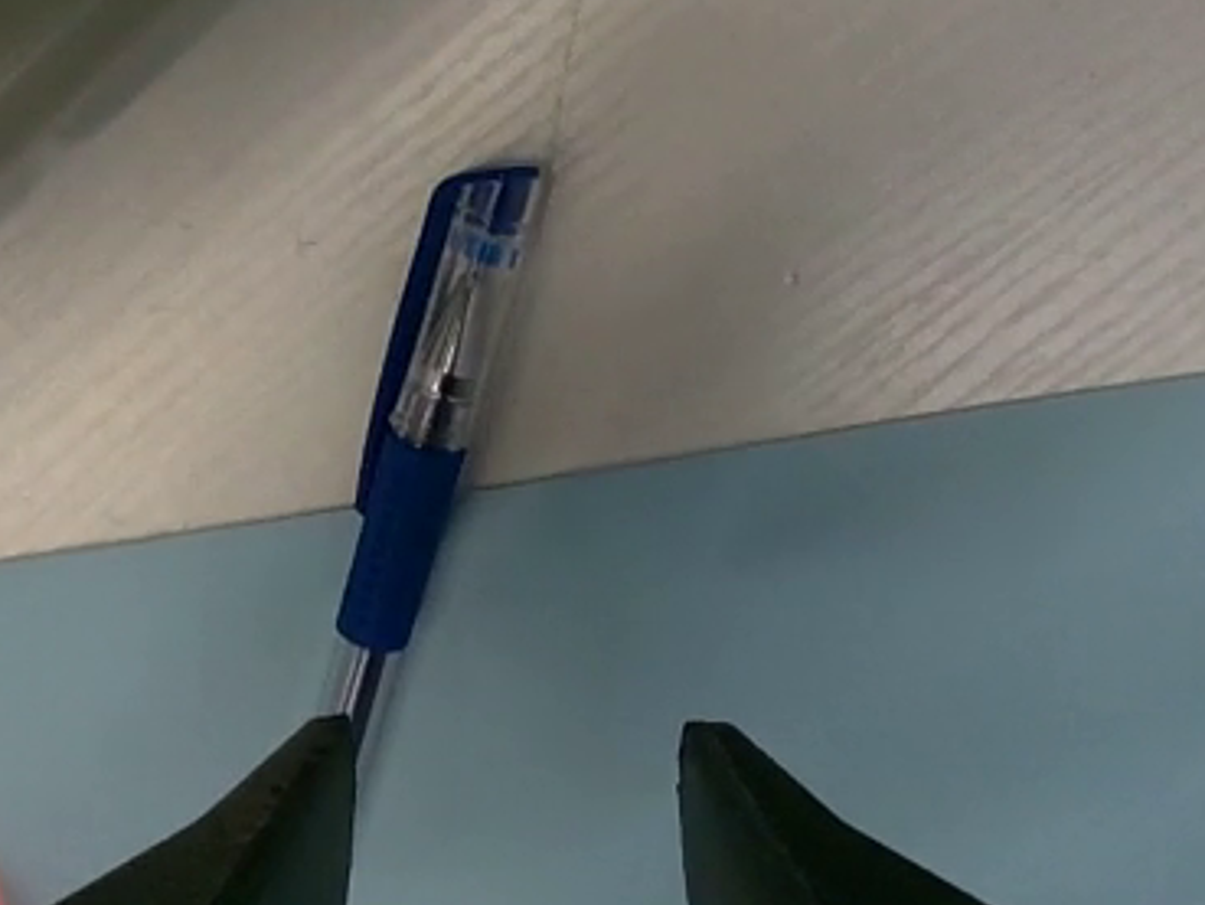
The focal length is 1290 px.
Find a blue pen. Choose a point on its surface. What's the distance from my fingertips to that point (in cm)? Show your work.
Where the fingertips would meet: pixel (511, 766), depth ≈ 14.9 cm
Blue pen: pixel (481, 213), depth ≈ 15.8 cm
Ahead = object depth - fingertip depth = 15.8 - 14.9 = 0.9 cm
Right of the fingertips ≈ -0.4 cm
Down from the fingertips ≈ -6.6 cm
Total distance = √(ahead² + right² + down²) = √(0.9² + (-0.4)² + (-6.6)²) = 6.7 cm
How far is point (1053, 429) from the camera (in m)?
0.163
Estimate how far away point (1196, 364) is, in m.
0.158
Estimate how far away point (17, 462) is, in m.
0.178
